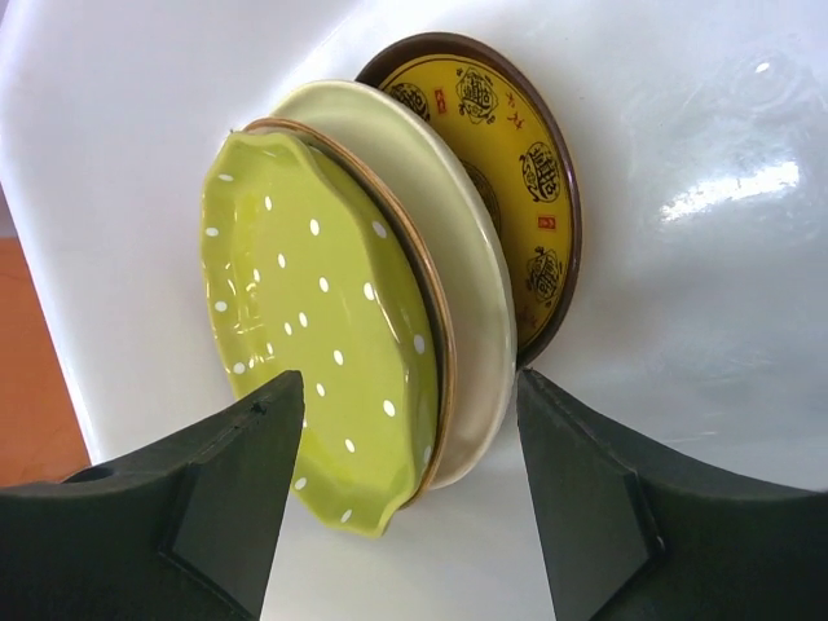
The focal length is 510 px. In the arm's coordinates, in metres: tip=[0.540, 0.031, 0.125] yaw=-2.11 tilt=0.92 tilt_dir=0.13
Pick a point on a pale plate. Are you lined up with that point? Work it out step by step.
Pale plate: at (446, 247)
Spot straight below the gripper: (505, 345)
Error right in the image ≈ -0.022 m
Error up in the image ≈ 0.036 m
Image right, in the arm's axes = (cos(yaw), sin(yaw)) = (cos(-2.11), sin(-2.11)) = (-0.513, -0.858)
Image up, in the arm's axes = (-sin(yaw), cos(yaw)) = (0.858, -0.513)
Move = error right × image right + error up × image up = -0.022 × (-0.513, -0.858) + 0.036 × (0.858, -0.513) = (0.042, 0.000) m
New position = tip + move = (0.540, 0.031) + (0.042, 0.000) = (0.582, 0.031) m
Length of the move = √(0.042² + 0.000²) = 0.042 m
Lined up (within 0.02 m)? 0.042 ≥ 0.02, so no
